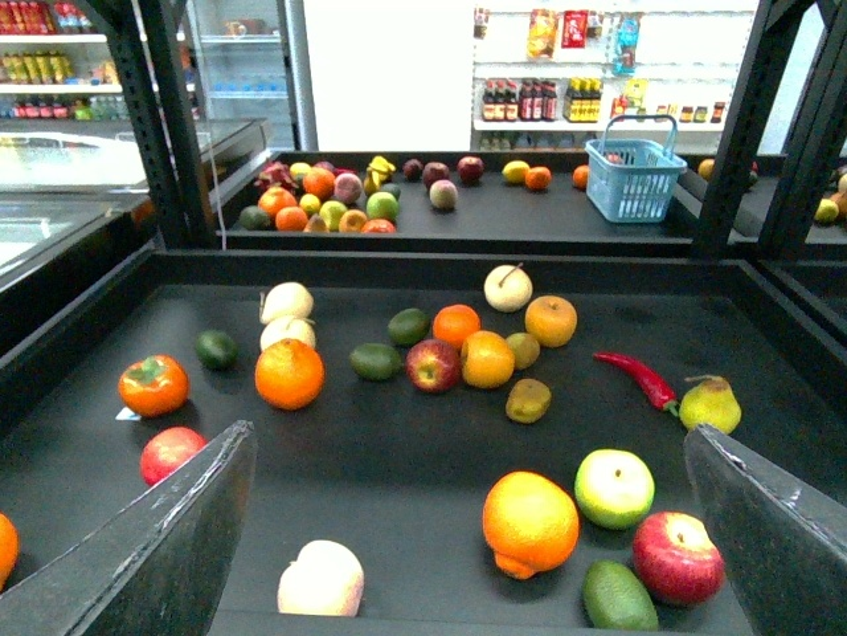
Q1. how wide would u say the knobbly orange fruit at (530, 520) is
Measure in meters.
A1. About 0.095 meters.

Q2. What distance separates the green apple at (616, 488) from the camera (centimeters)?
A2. About 56.3 centimeters.

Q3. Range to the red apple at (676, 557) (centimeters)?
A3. About 48.4 centimeters.

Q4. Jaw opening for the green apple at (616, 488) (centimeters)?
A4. About 8.2 centimeters.

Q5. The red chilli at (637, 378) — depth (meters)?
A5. About 0.794 meters.

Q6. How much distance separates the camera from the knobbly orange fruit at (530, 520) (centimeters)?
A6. About 50.3 centimeters.

